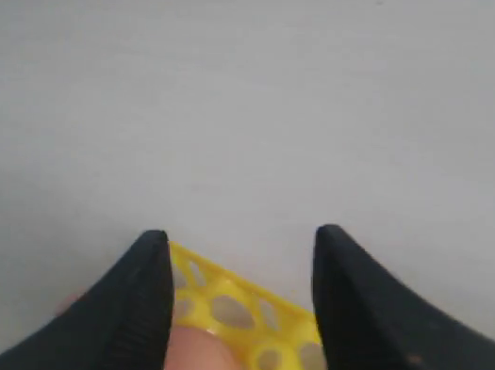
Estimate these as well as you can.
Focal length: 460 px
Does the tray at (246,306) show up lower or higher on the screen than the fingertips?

Lower.

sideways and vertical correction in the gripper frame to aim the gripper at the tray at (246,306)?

0.2 inches to the right, 3.2 inches down.

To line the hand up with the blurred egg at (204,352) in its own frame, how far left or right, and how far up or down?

0.5 inches to the left, 2.5 inches down.

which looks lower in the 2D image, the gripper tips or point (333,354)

Point (333,354).

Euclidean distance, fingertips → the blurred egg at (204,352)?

Approximately 2.9 inches.

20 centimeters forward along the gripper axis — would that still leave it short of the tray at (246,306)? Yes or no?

No.

